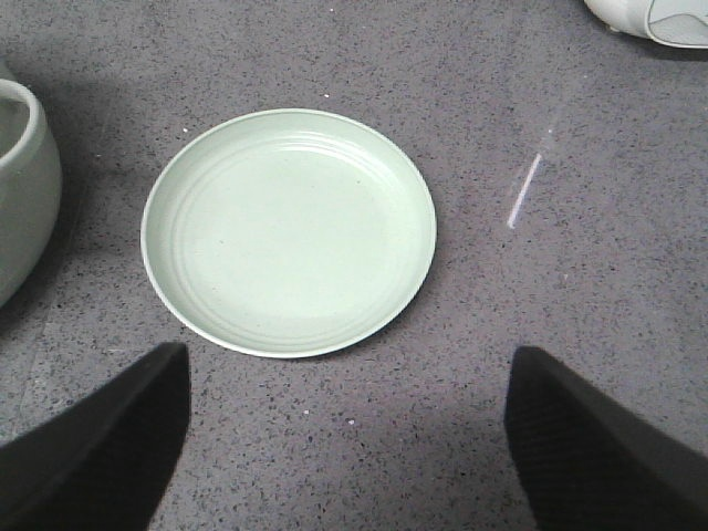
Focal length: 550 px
Project the fingertip-to-white plate vector onto the approach axis: how long is it? Reply in plain English. 0.269 m.
What side-to-side motion aligns the claw with the white plate? Reply in plain English. My estimate is 0.044 m to the left.
